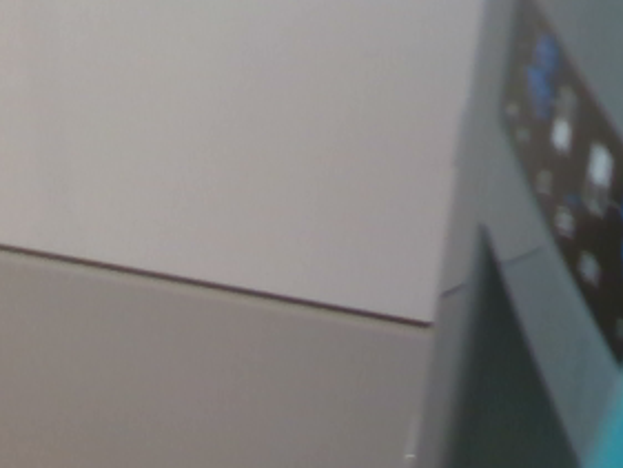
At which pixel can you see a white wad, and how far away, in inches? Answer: This photo doesn't show any white wad.
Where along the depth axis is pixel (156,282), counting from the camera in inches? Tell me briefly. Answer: Close to 22.0 inches.
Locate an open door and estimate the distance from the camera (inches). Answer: I can't answer that: there isn't an open door in the photo.
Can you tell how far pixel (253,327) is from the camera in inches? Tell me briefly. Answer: 22.2 inches.
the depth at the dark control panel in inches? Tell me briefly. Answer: Looks like 9.1 inches.
